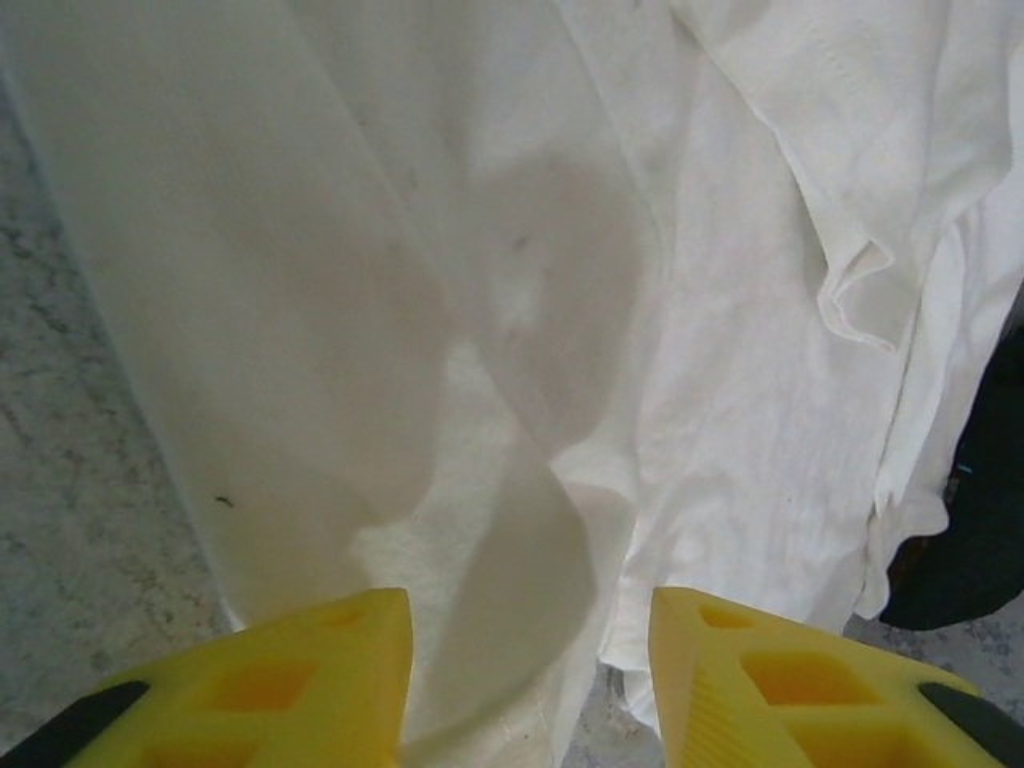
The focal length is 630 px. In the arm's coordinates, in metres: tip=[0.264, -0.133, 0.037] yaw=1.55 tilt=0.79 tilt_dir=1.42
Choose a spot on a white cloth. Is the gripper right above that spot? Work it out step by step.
White cloth: at (509, 308)
Where the gripper would land: (428, 537)
Offset right in the picture: about 0.019 m
Offset up in the picture: about 0.037 m
Picture right, in the arm's axes = (cos(yaw), sin(yaw)) = (cos(1.55), sin(1.55)) = (0.021, 1.000)
Picture up, in the arm's axes = (-sin(yaw), cos(yaw)) = (-1.000, 0.021)
Move = offset right * picture right + offset up * picture up = 0.019 * (0.021, 1.000) + 0.037 * (-1.000, 0.021) = (-0.037, 0.020) m
Target = tip + move = (0.264, -0.133) + (-0.037, 0.020) = (0.227, -0.113) m
Length of the move = sqrt((-0.037)^2 + 0.020^2) = 0.042 m
Lined up (within 0.02 m)? 0.042 >= 0.02, so no
